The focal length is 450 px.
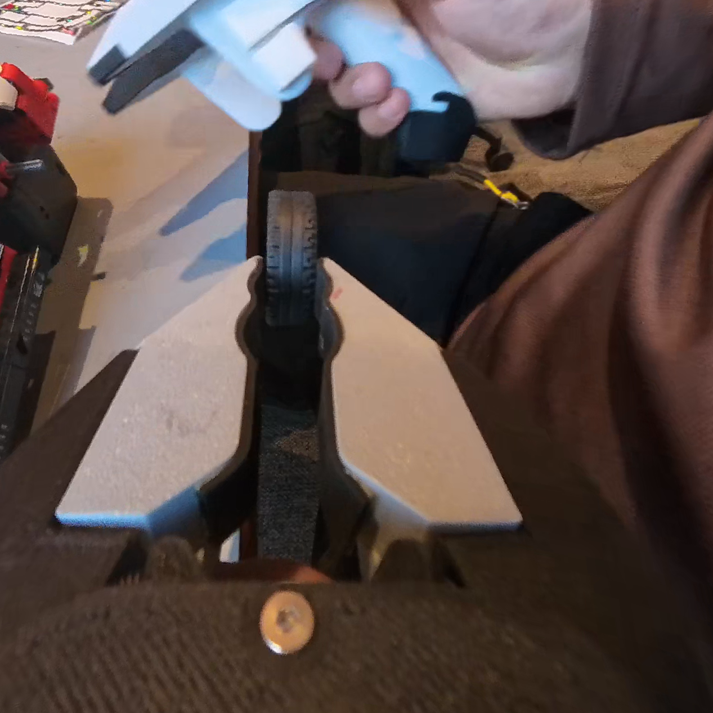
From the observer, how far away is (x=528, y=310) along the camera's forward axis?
0.217 meters

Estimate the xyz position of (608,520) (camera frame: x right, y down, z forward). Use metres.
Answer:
(0.034, 0.022, 0.072)

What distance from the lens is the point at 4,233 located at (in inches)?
7.24

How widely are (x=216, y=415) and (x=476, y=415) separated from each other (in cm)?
4.6

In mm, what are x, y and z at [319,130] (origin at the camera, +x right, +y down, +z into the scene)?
(-60, -364, 688)

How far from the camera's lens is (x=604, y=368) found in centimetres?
17.5

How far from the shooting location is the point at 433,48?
0.645 feet

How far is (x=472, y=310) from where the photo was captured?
280 millimetres

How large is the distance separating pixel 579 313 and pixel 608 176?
123.7 centimetres

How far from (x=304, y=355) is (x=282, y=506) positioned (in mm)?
686

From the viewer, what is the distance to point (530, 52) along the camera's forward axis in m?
0.191

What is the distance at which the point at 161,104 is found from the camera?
0.286 m

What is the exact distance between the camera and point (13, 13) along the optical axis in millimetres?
373

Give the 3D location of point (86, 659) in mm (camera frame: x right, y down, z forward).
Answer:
(-28, 31, 47)

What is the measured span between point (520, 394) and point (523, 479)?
130 millimetres

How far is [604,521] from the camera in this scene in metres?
0.072
